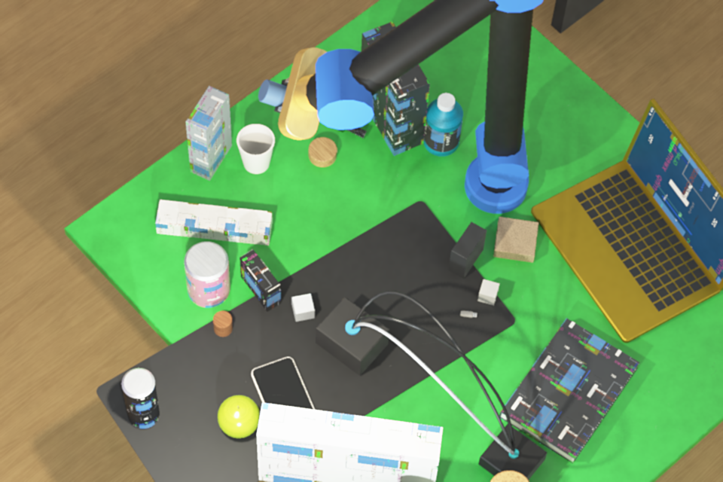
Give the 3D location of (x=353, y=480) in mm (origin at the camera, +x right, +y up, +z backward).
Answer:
(-13, -386, -3160)

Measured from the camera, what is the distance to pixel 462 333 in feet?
11.00

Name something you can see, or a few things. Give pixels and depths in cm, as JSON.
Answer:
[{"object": "cube", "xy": [488, 292], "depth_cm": 336.0}, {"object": "block", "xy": [303, 307], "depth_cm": 333.2}]

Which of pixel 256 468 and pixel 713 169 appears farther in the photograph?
pixel 713 169

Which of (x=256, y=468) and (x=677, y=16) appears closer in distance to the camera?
(x=256, y=468)

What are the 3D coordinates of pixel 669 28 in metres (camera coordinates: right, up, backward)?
(0.693, 0.479, -4.412)

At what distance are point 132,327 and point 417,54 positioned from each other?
130.3 centimetres

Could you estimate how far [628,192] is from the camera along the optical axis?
11.426 feet

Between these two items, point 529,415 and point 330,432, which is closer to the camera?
point 330,432

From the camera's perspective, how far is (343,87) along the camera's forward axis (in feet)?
9.64

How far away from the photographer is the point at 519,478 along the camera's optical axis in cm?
309.6

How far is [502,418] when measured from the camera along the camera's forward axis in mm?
3283

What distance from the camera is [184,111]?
4.27m

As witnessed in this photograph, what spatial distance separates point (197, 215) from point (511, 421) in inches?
25.63

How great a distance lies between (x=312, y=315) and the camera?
10.987 ft

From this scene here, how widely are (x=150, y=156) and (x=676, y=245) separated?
1289 millimetres

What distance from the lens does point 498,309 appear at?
3.38 metres

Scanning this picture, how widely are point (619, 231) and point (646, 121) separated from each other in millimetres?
200
